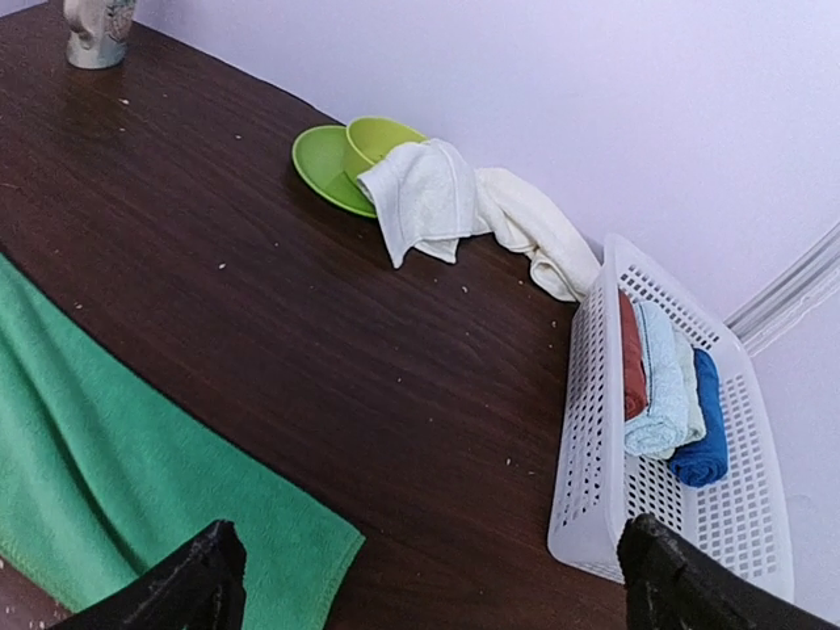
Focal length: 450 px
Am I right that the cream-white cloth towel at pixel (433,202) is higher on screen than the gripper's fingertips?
Yes.
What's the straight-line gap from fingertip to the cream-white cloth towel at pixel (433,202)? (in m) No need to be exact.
Approximately 0.34 m.
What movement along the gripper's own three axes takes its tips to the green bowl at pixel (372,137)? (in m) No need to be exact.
0.06 m left, 0.08 m up and 0.42 m forward, gripper frame.
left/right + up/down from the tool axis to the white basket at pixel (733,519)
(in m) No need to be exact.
0.30 m right and 0.24 m down in the end effector's frame.
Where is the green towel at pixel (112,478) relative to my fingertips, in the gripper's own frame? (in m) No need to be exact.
Using the gripper's own axes, the move from the fingertips to the green towel at pixel (112,478) is 0.16 m left, 0.06 m down and 0.07 m forward.
